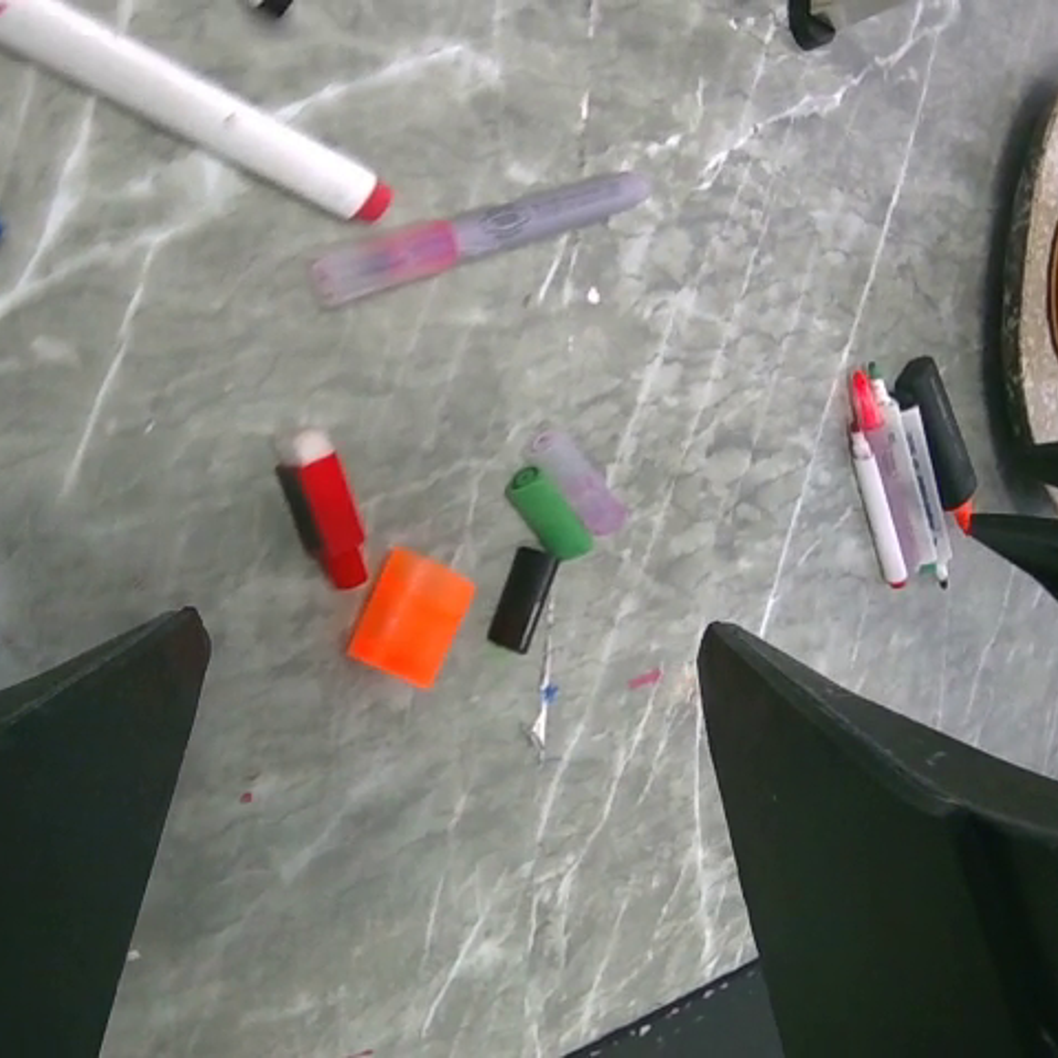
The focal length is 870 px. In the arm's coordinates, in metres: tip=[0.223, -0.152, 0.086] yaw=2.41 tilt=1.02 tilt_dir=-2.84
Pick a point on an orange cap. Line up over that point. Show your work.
Orange cap: at (422, 600)
Where the gripper would land: (256, 590)
Error right in the picture ≈ 0.038 m
Error up in the picture ≈ -0.003 m
Picture right, in the arm's axes = (cos(yaw), sin(yaw)) = (cos(2.41), sin(2.41)) = (-0.744, 0.668)
Picture up, in the arm's axes = (-sin(yaw), cos(yaw)) = (-0.668, -0.744)
Move = error right × picture right + error up × picture up = 0.038 × (-0.744, 0.668) + (-0.003) × (-0.668, -0.744) = (-0.026, 0.028) m
New position = tip + move = (0.223, -0.152) + (-0.026, 0.028) = (0.197, -0.124) m
Distance to move = √((-0.026)² + 0.028²) = 0.038 m
Lined up already (within 0.02 m)? 0.038 ≥ 0.02, so no
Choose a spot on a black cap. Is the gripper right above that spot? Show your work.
Black cap: at (534, 567)
Where the gripper would land: (256, 590)
Error right in the picture ≈ 0.082 m
Error up in the picture ≈ 0.003 m
Picture right, in the arm's axes = (cos(yaw), sin(yaw)) = (cos(2.41), sin(2.41)) = (-0.744, 0.668)
Picture up, in the arm's axes = (-sin(yaw), cos(yaw)) = (-0.668, -0.744)
Move = error right × picture right + error up × picture up = 0.082 × (-0.744, 0.668) + 0.003 × (-0.668, -0.744) = (-0.063, 0.053) m
New position = tip + move = (0.223, -0.152) + (-0.063, 0.053) = (0.160, -0.099) m
Distance to move = √((-0.063)² + 0.053²) = 0.082 m
Lined up (within 0.02 m)? 0.082 ≥ 0.02, so no
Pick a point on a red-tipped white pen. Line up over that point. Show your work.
Red-tipped white pen: at (54, 34)
Where the gripper would land: (256, 590)
Error right in the picture ≈ -0.046 m
Error up in the picture ≈ 0.113 m
Picture right, in the arm's axes = (cos(yaw), sin(yaw)) = (cos(2.41), sin(2.41)) = (-0.744, 0.668)
Picture up, in the arm's axes = (-sin(yaw), cos(yaw)) = (-0.668, -0.744)
Move = error right × picture right + error up × picture up = -0.046 × (-0.744, 0.668) + 0.113 × (-0.668, -0.744) = (-0.041, -0.115) m
New position = tip + move = (0.223, -0.152) + (-0.041, -0.115) = (0.182, -0.267) m
Distance to move = √((-0.041)² + (-0.115)²) = 0.122 m
Lined up already (within 0.02 m)? 0.122 ≥ 0.02, so no
